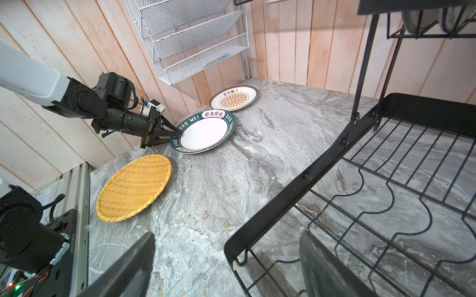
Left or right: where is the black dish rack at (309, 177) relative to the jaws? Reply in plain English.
Looks like right.
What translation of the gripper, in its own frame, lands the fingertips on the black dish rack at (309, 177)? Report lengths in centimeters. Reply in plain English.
The hand-frame displacement from the fingertips to the black dish rack at (309, 177) is 12.0 cm right, 5.6 cm down and 12.9 cm forward.
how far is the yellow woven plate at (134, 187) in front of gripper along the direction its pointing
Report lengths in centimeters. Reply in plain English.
Close to 25.6 cm.
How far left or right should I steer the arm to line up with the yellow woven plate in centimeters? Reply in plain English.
21.7 cm left to line up with the yellow woven plate.
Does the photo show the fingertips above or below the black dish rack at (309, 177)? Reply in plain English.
In the photo, the fingertips are below the black dish rack at (309, 177).
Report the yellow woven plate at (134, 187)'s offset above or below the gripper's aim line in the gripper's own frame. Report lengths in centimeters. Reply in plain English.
The gripper's vertical error to the yellow woven plate at (134, 187), expressed in its own frame, is 17.8 cm down.
